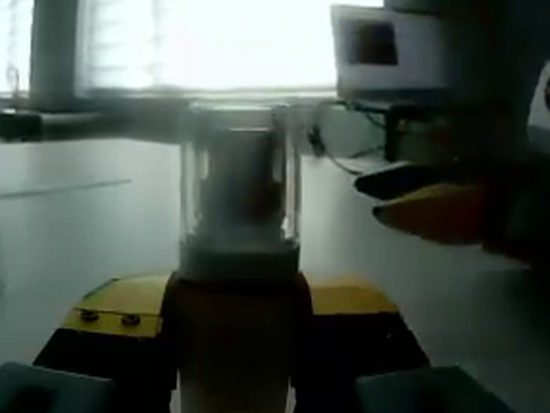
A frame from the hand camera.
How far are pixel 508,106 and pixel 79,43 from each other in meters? 2.17 m.
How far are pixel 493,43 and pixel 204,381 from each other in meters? 1.13 m.
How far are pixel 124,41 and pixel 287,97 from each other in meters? 0.99 m.
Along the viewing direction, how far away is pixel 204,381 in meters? 0.10 m.
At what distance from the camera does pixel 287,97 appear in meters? 1.46 m.
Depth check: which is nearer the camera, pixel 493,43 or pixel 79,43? Pixel 493,43.
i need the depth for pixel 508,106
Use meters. 0.95 m.
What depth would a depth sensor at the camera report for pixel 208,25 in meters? 1.57 m.
